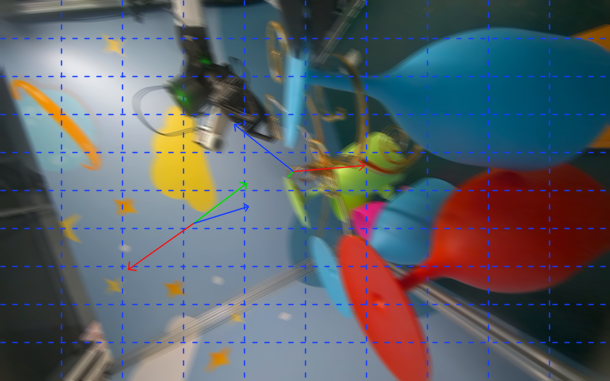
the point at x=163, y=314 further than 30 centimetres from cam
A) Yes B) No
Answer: A) Yes
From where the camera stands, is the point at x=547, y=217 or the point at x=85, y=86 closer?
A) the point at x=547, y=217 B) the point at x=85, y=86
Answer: A) the point at x=547, y=217
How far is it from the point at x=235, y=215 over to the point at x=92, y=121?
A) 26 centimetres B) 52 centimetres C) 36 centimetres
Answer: B) 52 centimetres
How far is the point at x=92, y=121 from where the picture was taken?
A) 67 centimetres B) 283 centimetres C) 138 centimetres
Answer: A) 67 centimetres
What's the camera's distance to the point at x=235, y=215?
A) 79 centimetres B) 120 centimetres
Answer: A) 79 centimetres
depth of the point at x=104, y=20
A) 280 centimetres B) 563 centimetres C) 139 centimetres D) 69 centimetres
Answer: D) 69 centimetres
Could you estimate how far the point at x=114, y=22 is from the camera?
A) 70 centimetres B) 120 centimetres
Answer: A) 70 centimetres
